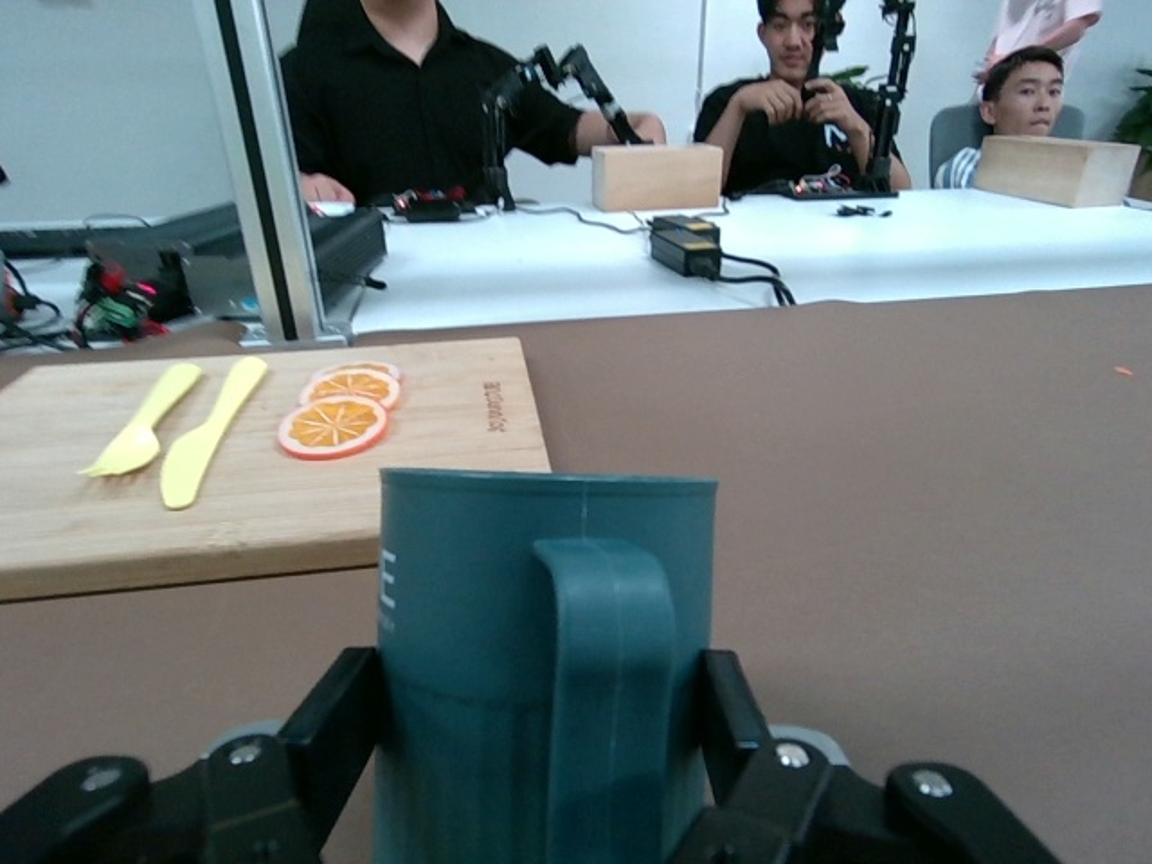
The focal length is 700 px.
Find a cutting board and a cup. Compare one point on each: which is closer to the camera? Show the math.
Cutting board: at (274, 513), depth: about 30.4 cm
Cup: at (546, 598), depth: about 12.2 cm
Depths: 12.2 < 30.4
Closer: cup
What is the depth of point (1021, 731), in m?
0.219
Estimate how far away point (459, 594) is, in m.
0.125
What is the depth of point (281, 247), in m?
0.515
